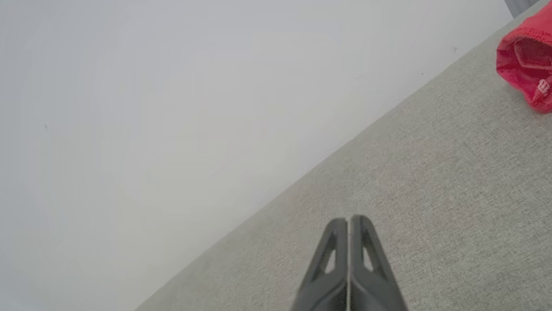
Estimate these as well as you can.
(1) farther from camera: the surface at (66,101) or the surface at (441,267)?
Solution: the surface at (66,101)
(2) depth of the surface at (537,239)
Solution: 16.6 centimetres
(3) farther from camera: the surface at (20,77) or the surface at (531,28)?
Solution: the surface at (20,77)
